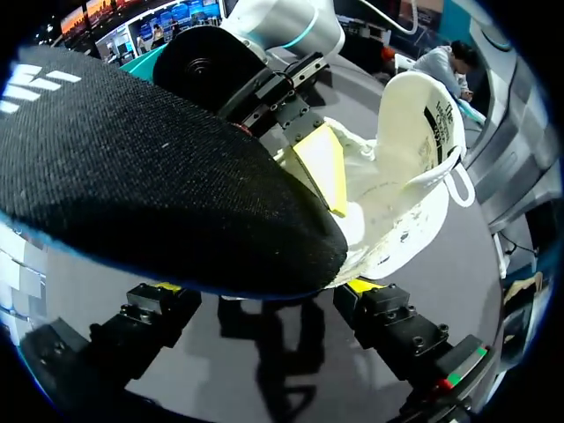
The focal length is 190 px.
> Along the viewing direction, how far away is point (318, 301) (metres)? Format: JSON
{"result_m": 0.163}
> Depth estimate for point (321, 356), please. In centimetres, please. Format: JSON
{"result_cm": 13.7}
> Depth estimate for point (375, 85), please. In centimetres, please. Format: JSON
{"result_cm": 37.7}
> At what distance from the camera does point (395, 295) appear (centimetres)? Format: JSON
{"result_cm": 6.6}
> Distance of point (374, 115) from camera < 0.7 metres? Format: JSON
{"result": true}
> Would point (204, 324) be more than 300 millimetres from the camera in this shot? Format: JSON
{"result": false}
